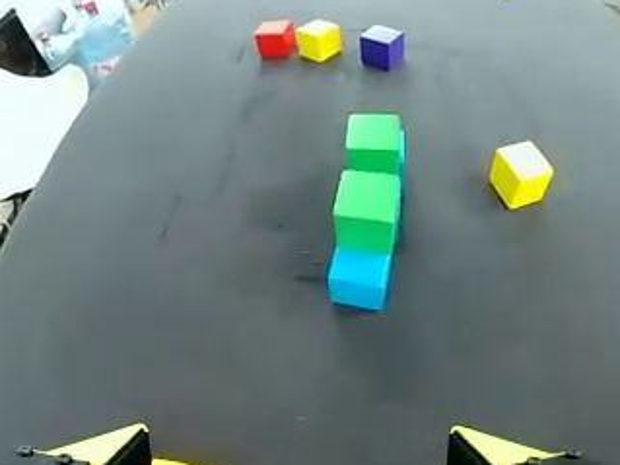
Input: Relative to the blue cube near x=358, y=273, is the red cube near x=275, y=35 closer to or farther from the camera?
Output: farther
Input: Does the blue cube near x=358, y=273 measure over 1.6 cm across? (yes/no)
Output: Yes.
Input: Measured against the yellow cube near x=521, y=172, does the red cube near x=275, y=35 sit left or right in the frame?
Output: left
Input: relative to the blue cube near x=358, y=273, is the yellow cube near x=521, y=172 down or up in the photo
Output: up
